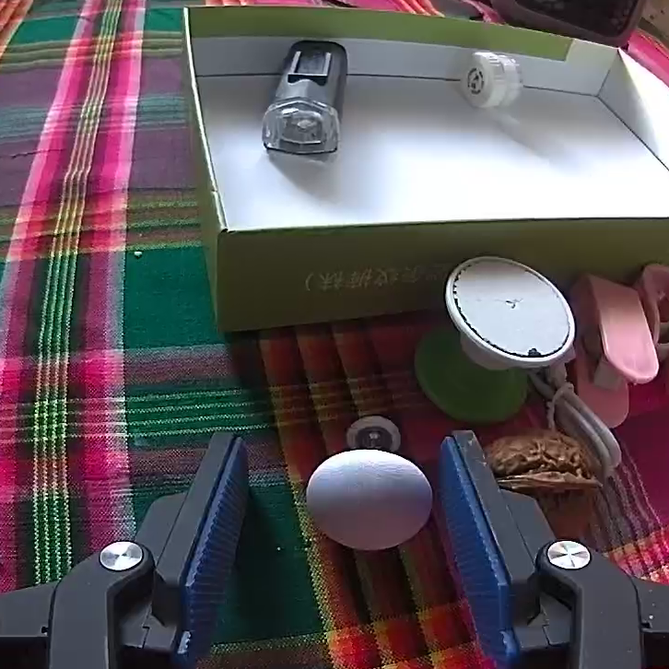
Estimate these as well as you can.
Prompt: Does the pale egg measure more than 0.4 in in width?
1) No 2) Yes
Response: 2)

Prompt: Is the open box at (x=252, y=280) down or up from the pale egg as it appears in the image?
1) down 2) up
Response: 2)

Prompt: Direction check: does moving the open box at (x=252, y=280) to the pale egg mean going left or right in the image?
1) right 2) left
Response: 1)

